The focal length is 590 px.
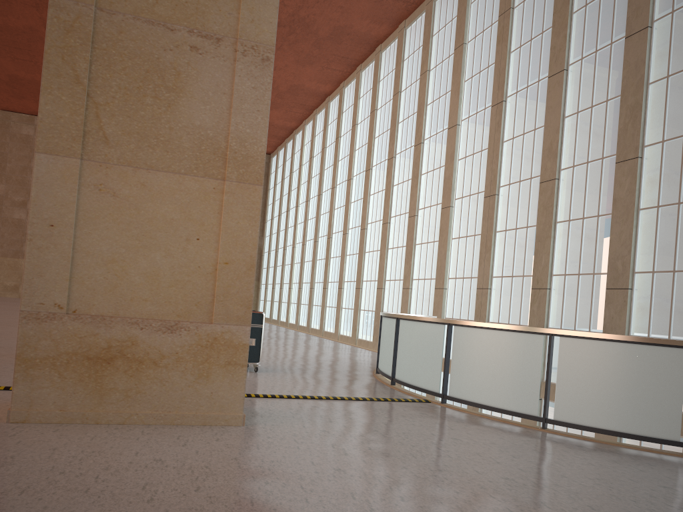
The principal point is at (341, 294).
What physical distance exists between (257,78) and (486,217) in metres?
15.2

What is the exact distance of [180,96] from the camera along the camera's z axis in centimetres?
830

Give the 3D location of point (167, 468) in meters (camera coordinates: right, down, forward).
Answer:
(-1.83, 1.83, 6.23)

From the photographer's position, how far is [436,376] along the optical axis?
40.9 feet

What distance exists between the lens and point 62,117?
7782 millimetres

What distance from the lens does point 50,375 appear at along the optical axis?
7.77 m

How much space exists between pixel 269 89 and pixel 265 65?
350mm

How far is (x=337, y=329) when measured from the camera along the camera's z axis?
123 feet

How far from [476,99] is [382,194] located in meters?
9.50

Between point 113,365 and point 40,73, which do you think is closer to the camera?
point 113,365

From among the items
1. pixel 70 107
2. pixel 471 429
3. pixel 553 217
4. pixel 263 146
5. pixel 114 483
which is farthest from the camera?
pixel 553 217

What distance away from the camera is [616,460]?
840 centimetres

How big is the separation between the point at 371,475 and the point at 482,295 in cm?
1641

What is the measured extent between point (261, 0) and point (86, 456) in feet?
21.8

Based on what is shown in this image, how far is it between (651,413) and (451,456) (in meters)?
3.77

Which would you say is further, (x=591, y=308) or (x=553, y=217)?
(x=553, y=217)

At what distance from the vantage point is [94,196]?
313 inches

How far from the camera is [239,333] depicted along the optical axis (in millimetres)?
8575

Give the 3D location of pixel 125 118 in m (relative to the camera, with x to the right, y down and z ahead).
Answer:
(-2.96, -2.41, 8.06)

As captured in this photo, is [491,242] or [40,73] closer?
[491,242]

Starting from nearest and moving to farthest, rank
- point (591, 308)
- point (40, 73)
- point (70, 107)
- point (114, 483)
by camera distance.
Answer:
point (114, 483)
point (70, 107)
point (591, 308)
point (40, 73)

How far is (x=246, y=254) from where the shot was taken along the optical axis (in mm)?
8596

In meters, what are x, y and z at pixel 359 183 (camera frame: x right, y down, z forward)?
(1.09, -6.85, 36.38)
